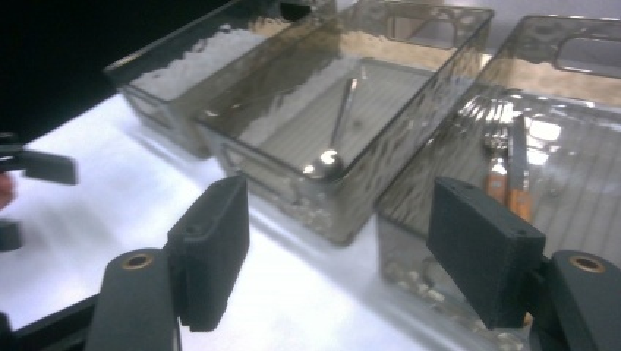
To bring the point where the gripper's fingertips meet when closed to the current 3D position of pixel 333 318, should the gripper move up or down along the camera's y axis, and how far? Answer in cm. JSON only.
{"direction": "down", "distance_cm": 8.6}

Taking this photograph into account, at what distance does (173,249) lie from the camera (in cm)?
6.8

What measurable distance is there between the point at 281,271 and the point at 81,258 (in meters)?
0.188

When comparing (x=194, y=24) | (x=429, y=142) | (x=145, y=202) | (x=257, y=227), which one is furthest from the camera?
(x=194, y=24)

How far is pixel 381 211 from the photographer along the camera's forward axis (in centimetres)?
16.9

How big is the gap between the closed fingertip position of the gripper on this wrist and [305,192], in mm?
98

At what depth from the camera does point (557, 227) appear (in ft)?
0.735

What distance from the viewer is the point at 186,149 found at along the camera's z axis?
1.153 feet

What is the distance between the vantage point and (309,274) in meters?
0.235

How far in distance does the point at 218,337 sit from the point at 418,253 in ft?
0.478

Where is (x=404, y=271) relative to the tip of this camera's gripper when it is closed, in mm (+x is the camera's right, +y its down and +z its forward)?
(49, 49, 80)

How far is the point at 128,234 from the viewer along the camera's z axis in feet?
0.955

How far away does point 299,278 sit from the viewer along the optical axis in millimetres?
234

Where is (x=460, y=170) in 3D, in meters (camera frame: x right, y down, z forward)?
(0.130, -0.006, 0.271)

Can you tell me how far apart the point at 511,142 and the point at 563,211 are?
0.076 metres

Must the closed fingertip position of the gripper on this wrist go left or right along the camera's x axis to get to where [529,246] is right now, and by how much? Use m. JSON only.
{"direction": "right", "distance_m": 0.038}

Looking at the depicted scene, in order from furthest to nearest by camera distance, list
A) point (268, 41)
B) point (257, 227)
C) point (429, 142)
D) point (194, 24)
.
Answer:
point (194, 24) > point (268, 41) > point (257, 227) > point (429, 142)

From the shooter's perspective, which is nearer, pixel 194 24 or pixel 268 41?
pixel 268 41

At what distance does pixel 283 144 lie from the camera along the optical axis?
0.336 m

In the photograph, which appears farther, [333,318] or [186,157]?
[186,157]

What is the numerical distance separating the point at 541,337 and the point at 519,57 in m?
0.327

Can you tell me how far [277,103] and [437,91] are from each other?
159 millimetres

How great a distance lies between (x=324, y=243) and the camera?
0.250m

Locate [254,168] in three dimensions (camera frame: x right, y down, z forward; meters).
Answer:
(-0.043, -0.006, 0.249)

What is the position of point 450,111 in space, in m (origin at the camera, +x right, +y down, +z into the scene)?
(0.094, -0.043, 0.210)

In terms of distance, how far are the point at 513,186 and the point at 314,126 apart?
194 millimetres

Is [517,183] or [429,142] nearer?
[429,142]
